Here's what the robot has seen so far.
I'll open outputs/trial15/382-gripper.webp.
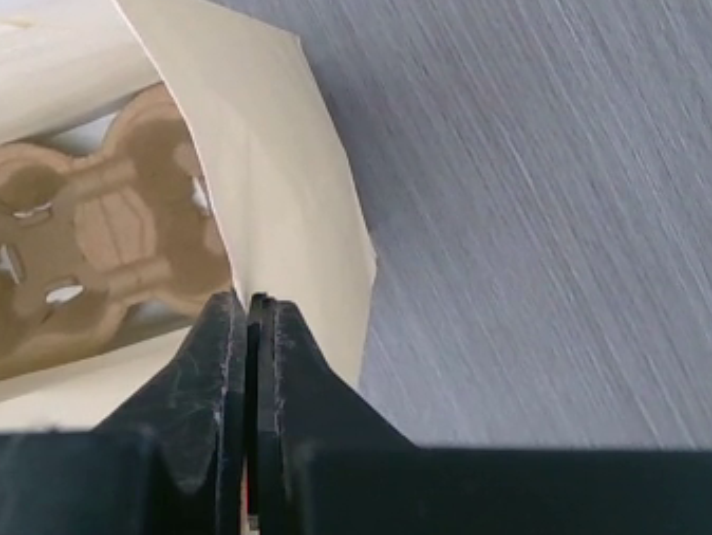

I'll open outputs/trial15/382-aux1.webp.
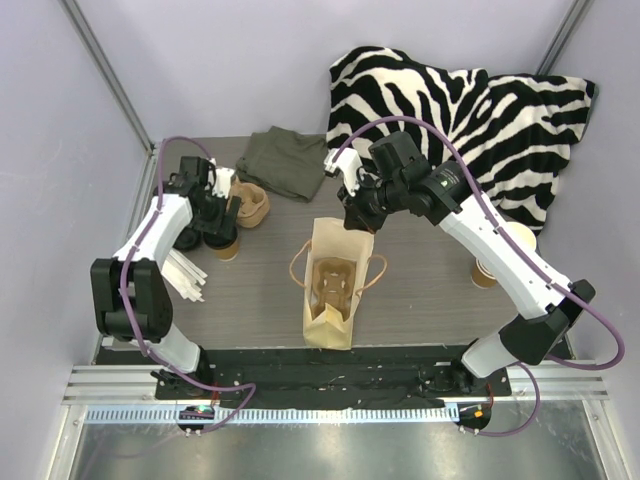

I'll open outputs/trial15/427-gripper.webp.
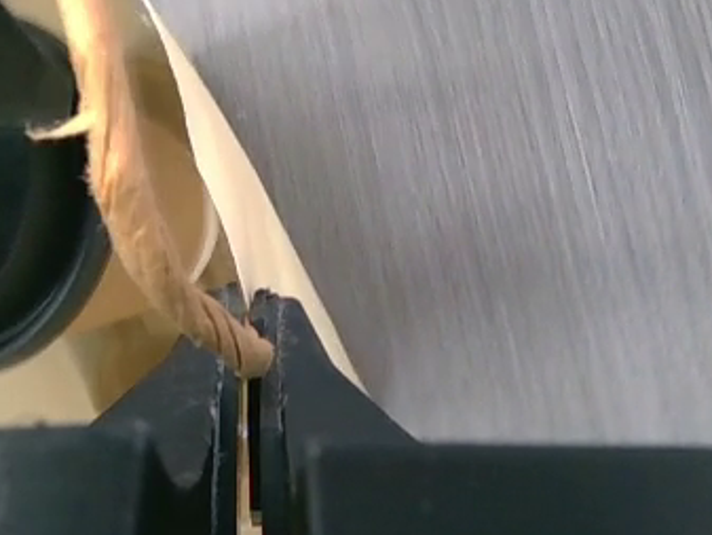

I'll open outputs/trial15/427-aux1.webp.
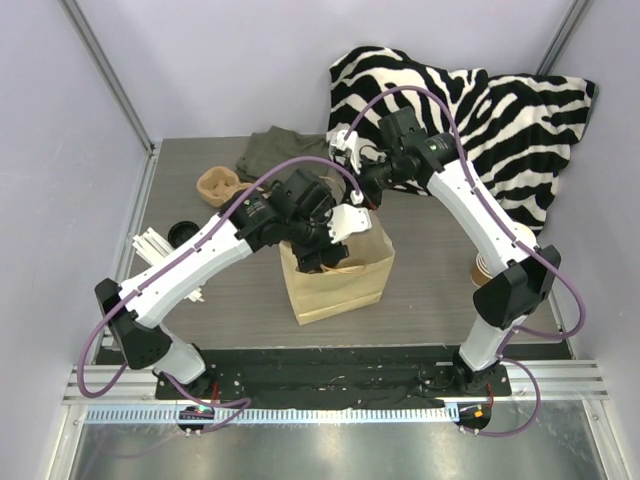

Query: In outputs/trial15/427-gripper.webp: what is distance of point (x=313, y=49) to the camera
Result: 40.8 cm.
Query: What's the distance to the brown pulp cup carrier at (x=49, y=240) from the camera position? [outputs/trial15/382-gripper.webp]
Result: 34.5 cm.
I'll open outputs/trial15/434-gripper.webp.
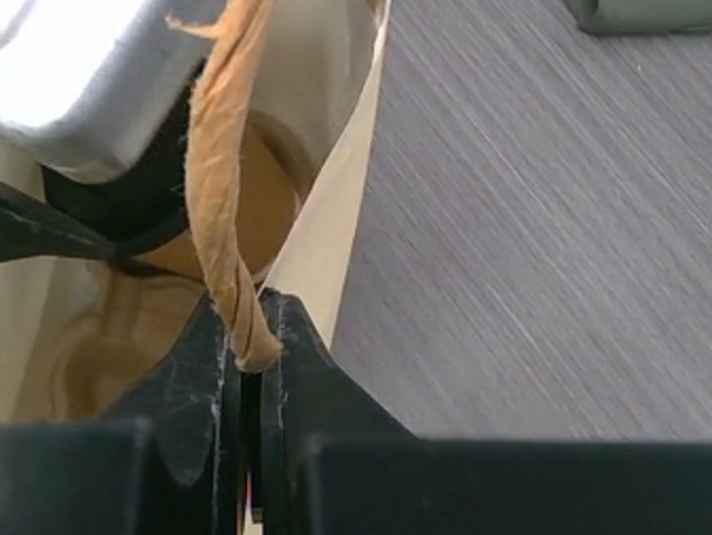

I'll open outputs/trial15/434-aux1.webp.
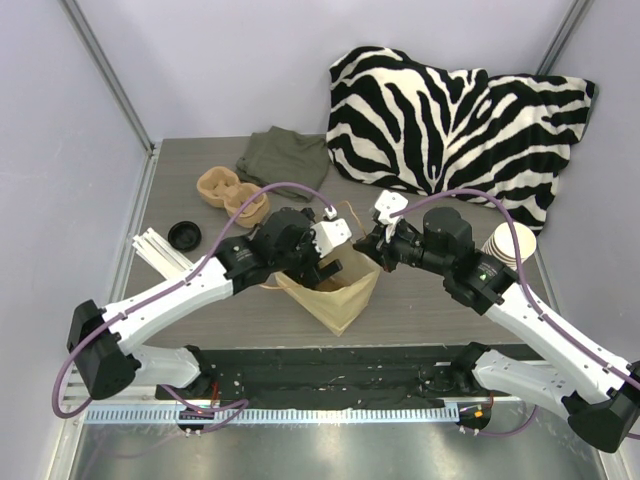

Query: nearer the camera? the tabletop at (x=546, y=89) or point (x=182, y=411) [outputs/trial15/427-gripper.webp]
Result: Point (x=182, y=411).
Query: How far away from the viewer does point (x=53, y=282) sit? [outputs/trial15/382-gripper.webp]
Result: 35.1 cm.
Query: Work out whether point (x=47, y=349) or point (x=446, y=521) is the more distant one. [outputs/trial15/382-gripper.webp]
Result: Point (x=47, y=349).
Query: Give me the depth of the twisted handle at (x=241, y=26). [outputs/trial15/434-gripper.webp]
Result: 7.2 cm.
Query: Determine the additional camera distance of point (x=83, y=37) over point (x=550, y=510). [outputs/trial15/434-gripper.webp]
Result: 4.5 cm.
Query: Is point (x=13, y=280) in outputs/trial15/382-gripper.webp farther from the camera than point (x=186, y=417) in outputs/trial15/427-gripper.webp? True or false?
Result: True.
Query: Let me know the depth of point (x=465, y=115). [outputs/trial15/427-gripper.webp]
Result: 40.2 cm.
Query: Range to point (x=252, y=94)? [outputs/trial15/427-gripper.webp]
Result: 41.0 cm.
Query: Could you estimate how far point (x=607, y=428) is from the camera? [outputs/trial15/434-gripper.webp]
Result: 41.9 cm.
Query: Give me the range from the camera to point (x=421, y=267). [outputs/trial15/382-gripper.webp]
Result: 42.9 cm.
